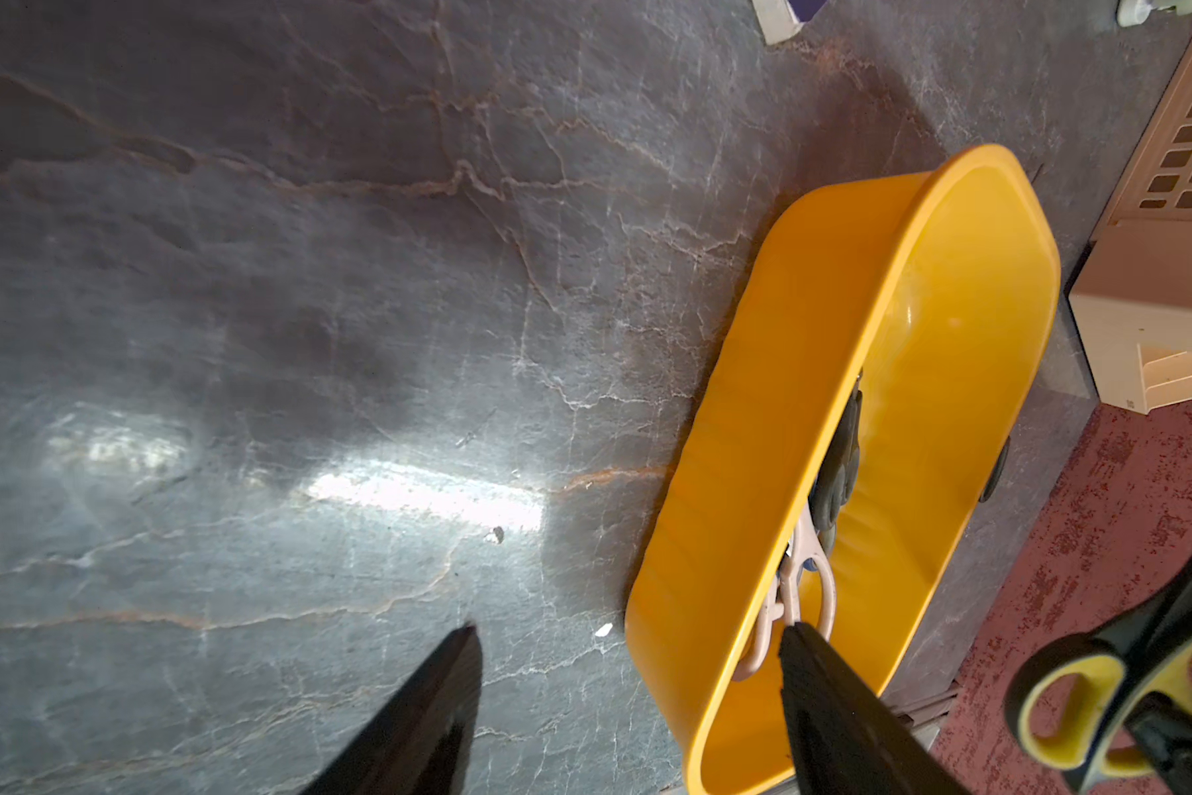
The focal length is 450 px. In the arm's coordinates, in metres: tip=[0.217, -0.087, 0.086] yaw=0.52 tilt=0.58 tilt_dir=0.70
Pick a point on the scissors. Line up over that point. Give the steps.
Scissors: pixel (1128, 660)
Where the gripper would land: (511, 479)
Error right in the picture ≈ 0.179 m
Error up in the picture ≈ -0.064 m
Picture right, in the arm's axes = (cos(yaw), sin(yaw)) = (cos(0.52), sin(0.52)) = (0.868, 0.497)
Picture up, in the arm's axes = (-sin(yaw), cos(yaw)) = (-0.497, 0.868)
Move = error right × picture right + error up × picture up = 0.179 × (0.868, 0.497) + (-0.064) × (-0.497, 0.868) = (0.187, 0.033) m
New position = tip + move = (0.217, -0.087) + (0.187, 0.033) = (0.404, -0.054) m
Distance to move = √(0.187² + 0.033²) = 0.190 m
Lined up before moving (within 0.02 m)? 0.190 ≥ 0.02, so no
